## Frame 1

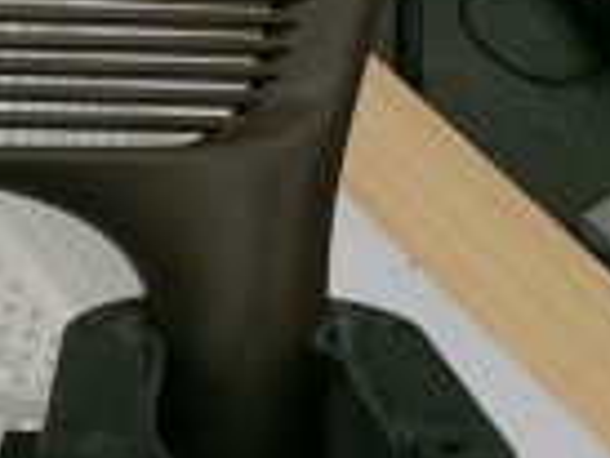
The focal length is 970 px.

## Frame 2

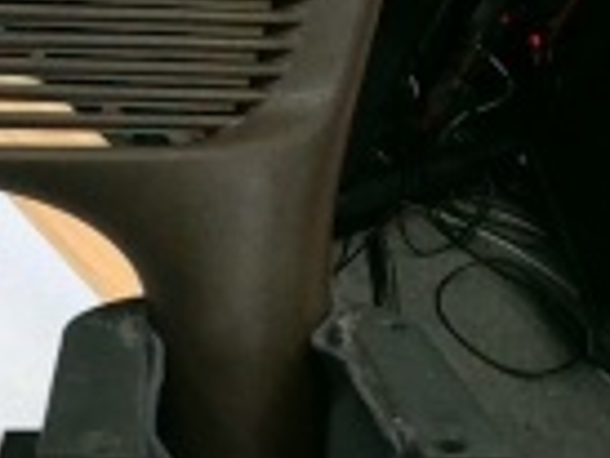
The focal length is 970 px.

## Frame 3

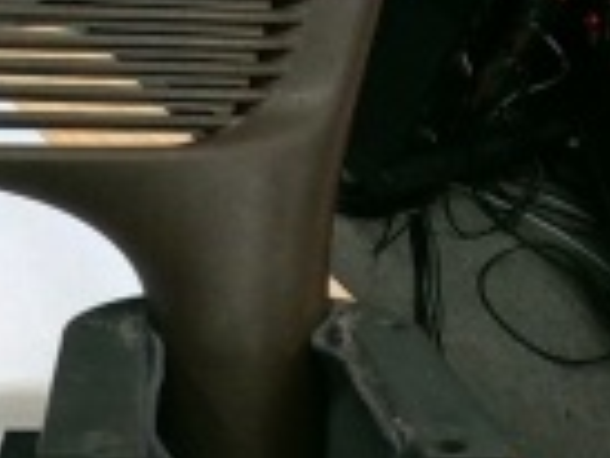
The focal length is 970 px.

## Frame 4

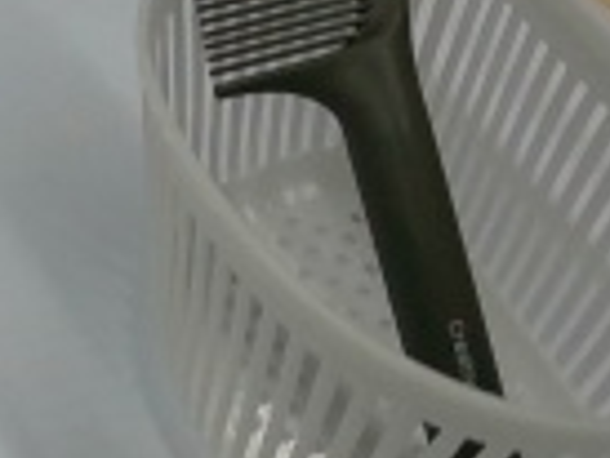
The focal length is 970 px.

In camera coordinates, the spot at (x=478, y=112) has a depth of 9.9 inches.
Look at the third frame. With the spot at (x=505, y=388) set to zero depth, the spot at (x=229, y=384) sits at -54.3 inches.
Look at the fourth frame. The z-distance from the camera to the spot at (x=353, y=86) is 8.1 inches.
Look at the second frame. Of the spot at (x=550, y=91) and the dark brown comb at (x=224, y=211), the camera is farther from the spot at (x=550, y=91).
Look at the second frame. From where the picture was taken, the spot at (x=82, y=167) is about 3.1 inches away.
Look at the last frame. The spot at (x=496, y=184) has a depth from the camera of 10.0 inches.
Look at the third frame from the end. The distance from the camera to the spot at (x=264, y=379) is 3.3 inches.
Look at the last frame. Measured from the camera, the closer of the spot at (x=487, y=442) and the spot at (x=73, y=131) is the spot at (x=487, y=442).
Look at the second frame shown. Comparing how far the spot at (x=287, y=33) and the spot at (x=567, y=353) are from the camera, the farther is the spot at (x=567, y=353).
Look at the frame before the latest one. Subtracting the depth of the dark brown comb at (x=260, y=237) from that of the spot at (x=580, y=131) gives 69.2 inches.
